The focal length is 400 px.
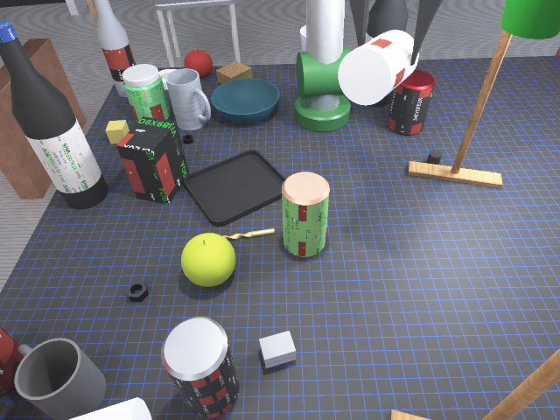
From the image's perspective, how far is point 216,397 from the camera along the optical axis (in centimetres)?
42.1

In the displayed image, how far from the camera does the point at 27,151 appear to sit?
1655 mm

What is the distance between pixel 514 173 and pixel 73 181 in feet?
2.531

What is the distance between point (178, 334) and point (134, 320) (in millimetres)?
179

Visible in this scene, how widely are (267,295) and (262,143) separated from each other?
1.172ft

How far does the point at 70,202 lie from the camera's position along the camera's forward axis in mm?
690

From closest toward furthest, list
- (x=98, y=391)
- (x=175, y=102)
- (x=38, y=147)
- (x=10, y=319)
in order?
(x=98, y=391) → (x=10, y=319) → (x=38, y=147) → (x=175, y=102)

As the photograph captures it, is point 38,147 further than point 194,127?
No

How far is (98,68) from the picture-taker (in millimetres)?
2575

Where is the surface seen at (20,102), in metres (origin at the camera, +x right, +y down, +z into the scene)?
(-0.361, -0.149, 0.558)

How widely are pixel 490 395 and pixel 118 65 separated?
921 millimetres

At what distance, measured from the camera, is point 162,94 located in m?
0.839

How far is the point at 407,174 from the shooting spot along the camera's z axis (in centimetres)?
74.0

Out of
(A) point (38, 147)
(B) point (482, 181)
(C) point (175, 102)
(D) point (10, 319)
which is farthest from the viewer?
(C) point (175, 102)

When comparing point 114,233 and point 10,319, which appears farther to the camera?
point 114,233

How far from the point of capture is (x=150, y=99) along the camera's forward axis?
2.695ft

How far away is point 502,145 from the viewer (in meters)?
0.790

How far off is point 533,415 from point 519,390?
0.192 metres

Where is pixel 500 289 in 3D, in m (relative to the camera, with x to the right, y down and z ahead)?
(0.312, 0.112, 0.568)

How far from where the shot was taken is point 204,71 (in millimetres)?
975

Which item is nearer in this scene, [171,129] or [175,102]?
[171,129]

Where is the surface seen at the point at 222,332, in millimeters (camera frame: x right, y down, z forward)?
(-58, 124, 406)

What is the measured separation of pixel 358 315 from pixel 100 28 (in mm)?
781
